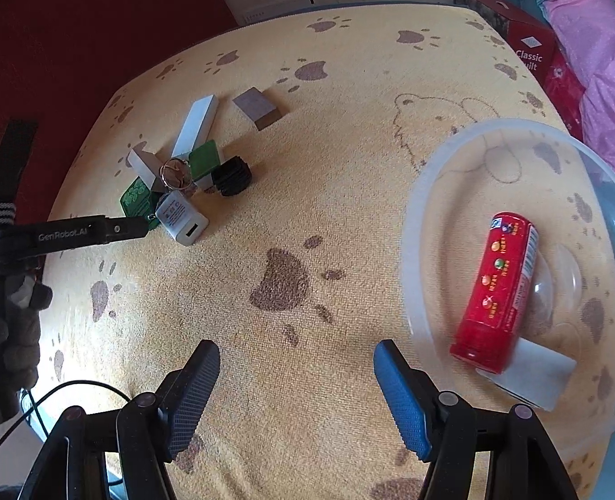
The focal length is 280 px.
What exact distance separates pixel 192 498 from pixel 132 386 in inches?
4.35

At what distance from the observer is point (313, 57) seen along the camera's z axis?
27.5 cm

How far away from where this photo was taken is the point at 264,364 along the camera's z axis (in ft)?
0.546

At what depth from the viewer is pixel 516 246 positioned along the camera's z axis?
4.85 inches

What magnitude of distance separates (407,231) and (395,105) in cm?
14.3

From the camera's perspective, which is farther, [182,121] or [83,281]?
[182,121]

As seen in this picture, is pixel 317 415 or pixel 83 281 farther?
pixel 83 281

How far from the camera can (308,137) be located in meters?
0.225

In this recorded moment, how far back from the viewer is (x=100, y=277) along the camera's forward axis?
0.799ft

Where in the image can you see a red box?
(531,57)

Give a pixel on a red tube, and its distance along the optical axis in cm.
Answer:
[497, 292], 11.9 cm

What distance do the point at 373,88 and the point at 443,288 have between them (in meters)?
0.196

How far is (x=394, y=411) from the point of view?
3.33 inches

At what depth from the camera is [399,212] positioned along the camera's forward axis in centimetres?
18.0

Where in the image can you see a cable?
(44, 395)

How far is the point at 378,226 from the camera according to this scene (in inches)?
7.11

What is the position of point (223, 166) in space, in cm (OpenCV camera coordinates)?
(-6.6, -6.7, 20.9)

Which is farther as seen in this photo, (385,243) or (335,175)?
(335,175)

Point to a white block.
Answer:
(535, 375)

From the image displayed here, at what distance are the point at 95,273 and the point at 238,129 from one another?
225 millimetres

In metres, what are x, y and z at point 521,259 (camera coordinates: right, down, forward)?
(0.118, 0.003, 0.120)

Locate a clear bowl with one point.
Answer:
(432, 206)
